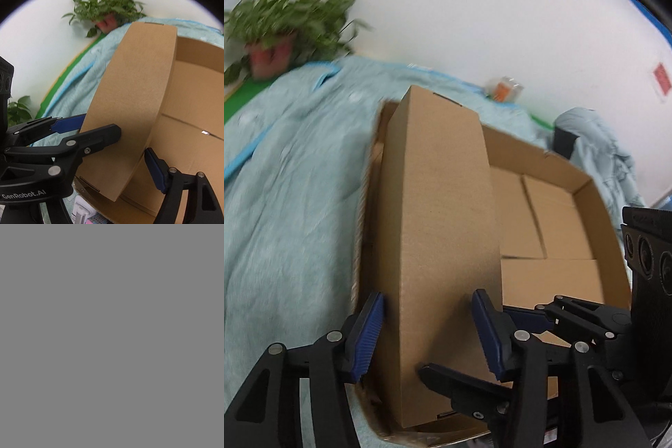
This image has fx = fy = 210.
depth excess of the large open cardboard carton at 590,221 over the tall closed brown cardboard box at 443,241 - 13.1 inches
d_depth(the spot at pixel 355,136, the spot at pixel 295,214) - 4.6 inches
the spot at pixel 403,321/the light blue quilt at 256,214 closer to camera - the spot at pixel 403,321
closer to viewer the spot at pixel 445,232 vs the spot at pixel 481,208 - the spot at pixel 445,232
